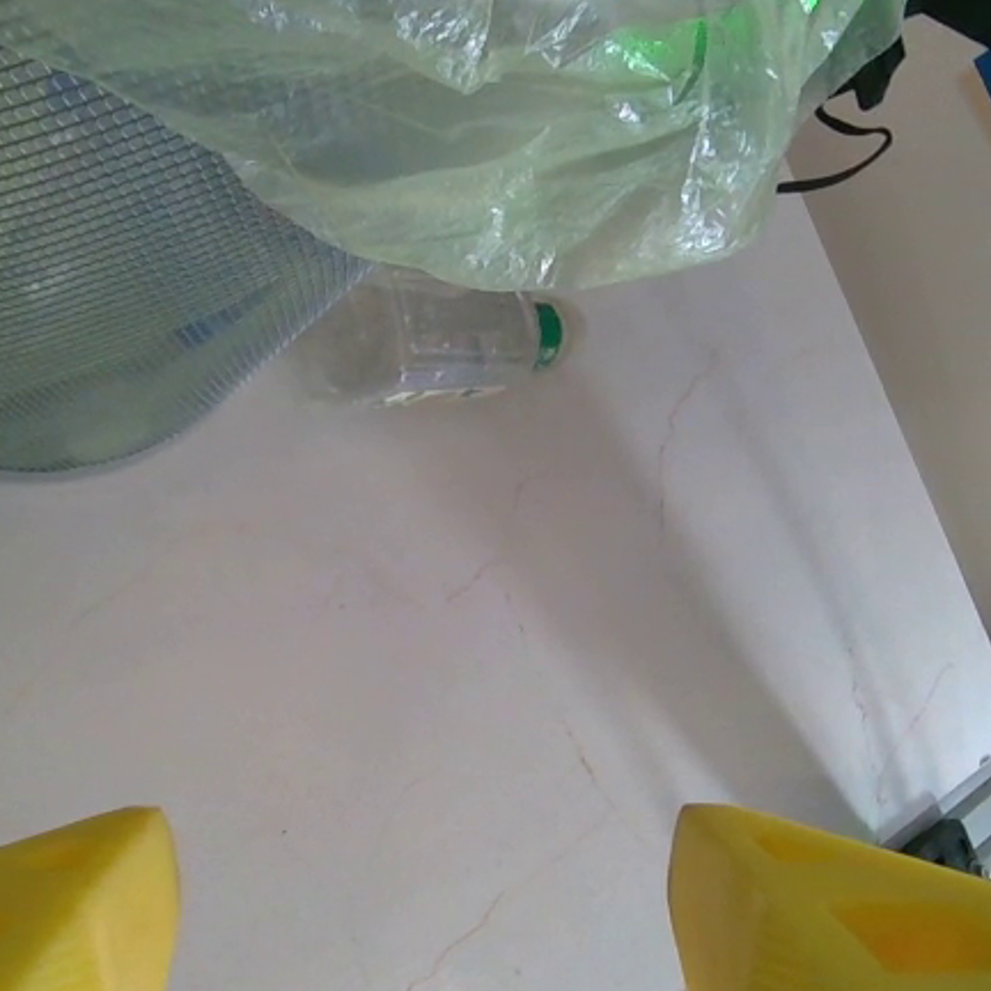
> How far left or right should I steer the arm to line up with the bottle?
left 1 mm
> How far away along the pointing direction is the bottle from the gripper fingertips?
about 308 mm
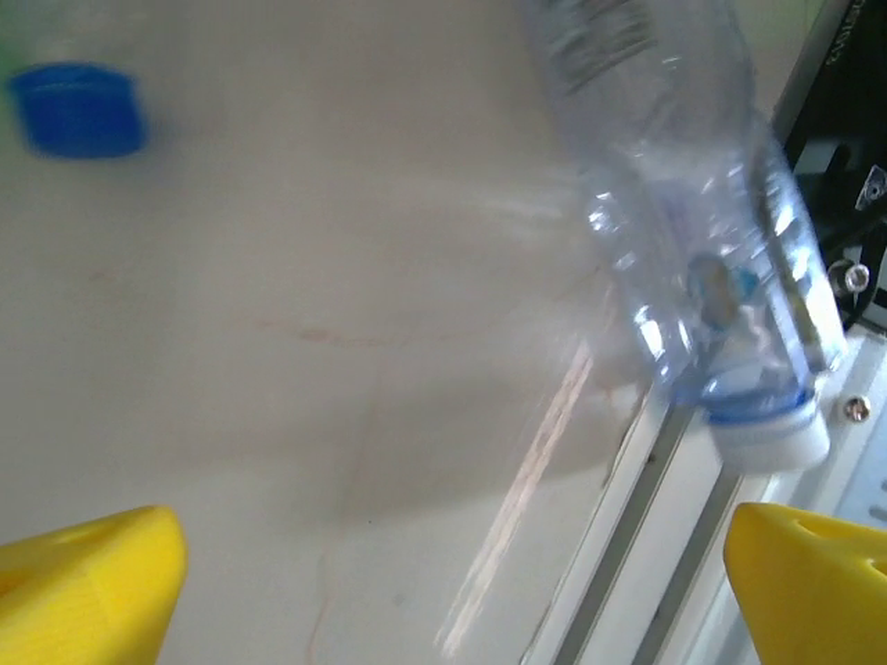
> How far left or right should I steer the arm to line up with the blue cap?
left 100 mm
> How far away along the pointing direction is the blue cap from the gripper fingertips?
about 86 mm
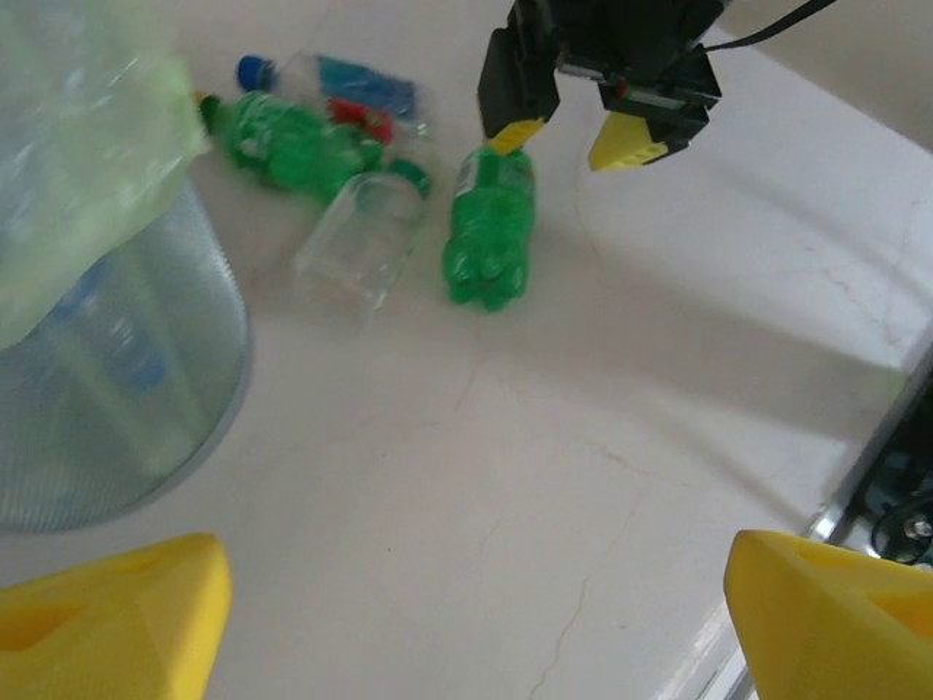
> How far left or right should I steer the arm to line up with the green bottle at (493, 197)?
right 14 mm
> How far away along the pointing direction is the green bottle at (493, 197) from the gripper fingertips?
about 325 mm
